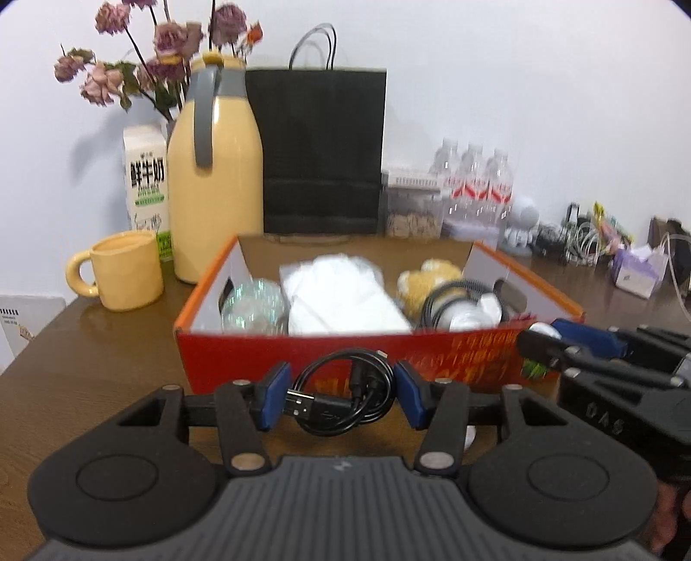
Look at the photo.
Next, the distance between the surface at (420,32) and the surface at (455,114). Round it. 0.20 meters or so.
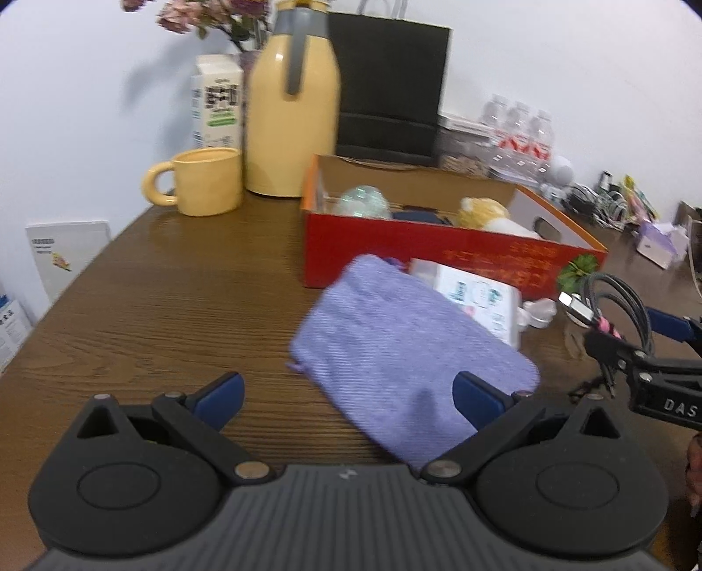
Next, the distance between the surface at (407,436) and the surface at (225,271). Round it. 0.22 meters or so.
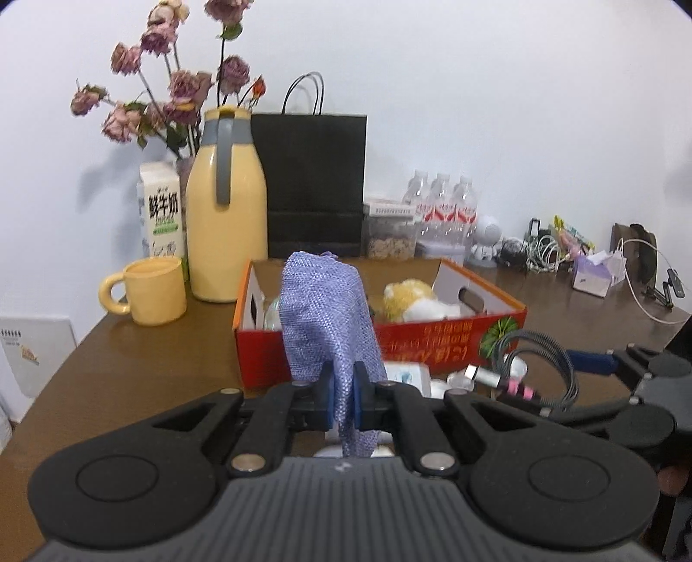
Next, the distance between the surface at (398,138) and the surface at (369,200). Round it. 0.19 meters or so.
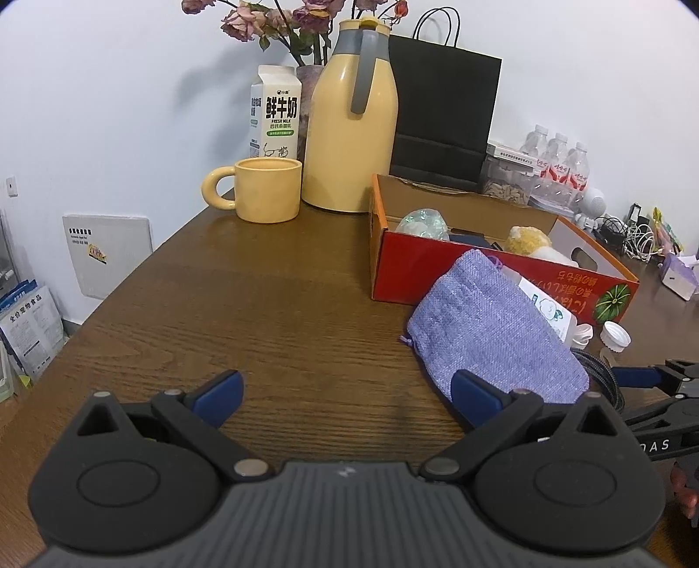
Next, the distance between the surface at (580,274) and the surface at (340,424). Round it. 0.27 meters or so.
